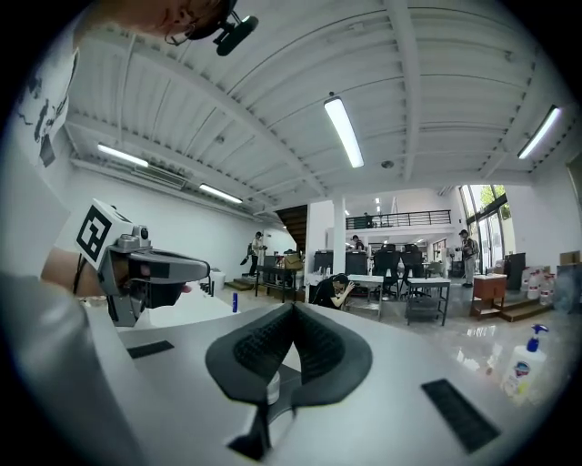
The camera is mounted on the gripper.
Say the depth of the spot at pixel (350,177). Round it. It's roughly 10 feet from the lens.
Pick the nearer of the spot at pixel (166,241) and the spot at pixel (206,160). The spot at pixel (206,160), it seems.
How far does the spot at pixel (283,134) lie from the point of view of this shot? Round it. Roughly 7 feet from the viewpoint.
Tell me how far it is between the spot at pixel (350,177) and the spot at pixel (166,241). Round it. Best guess: 18 feet.
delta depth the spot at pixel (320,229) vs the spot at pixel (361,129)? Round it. About 9 feet.
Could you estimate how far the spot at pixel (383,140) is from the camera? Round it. Estimated at 6 feet.
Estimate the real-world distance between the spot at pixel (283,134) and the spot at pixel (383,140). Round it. roughly 6 feet
